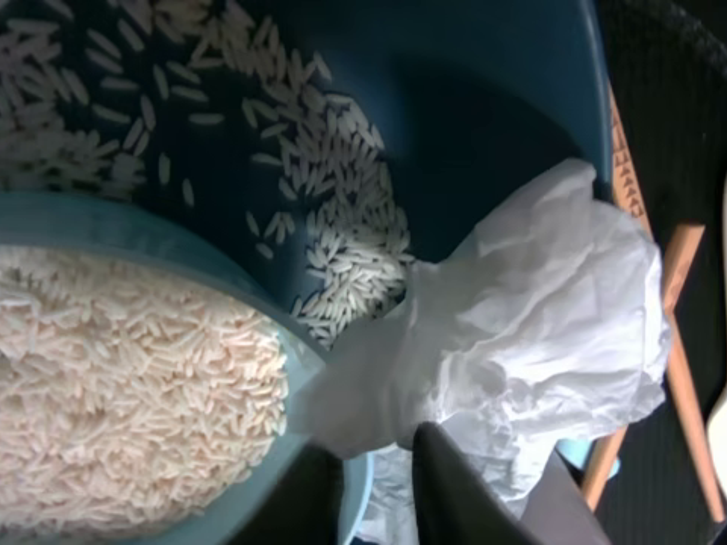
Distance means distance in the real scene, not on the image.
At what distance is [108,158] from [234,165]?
24mm

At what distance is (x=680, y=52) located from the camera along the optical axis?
0.417ft

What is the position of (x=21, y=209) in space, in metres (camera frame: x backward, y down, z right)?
(-0.084, -0.011, -0.058)

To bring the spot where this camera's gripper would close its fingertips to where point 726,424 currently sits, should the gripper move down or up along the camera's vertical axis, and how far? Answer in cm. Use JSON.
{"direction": "down", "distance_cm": 2.6}

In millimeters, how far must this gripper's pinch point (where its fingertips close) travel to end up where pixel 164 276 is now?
55

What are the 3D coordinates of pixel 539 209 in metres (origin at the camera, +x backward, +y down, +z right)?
(-0.080, -0.010, 0.029)

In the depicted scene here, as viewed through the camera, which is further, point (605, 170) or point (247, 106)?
point (247, 106)

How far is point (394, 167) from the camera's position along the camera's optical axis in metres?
0.11

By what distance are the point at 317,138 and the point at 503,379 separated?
6.3 cm

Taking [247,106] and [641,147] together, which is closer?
[247,106]

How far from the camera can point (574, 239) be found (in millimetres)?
80

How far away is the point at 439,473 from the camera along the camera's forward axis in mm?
73

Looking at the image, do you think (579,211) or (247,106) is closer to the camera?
(579,211)

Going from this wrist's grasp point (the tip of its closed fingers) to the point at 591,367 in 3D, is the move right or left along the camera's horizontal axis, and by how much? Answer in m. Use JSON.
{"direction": "right", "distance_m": 0.039}

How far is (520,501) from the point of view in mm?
107

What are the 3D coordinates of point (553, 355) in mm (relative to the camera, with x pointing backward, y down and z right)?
(-85, 15, 33)

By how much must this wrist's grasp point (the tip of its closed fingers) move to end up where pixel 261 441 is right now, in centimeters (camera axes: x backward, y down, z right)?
(-3.2, 1.0, -2.8)

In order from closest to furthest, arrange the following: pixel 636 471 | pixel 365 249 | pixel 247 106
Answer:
1. pixel 247 106
2. pixel 365 249
3. pixel 636 471

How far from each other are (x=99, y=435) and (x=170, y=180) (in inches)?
2.42

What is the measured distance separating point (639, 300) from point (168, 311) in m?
0.09

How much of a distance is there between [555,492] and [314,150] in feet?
0.38

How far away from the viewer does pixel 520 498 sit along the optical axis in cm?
10.6

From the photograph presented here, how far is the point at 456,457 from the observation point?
75mm

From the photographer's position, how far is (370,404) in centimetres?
8.9

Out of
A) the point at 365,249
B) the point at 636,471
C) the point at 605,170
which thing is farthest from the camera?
the point at 636,471

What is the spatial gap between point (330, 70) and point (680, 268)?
0.385 ft

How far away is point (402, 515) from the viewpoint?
12.2cm
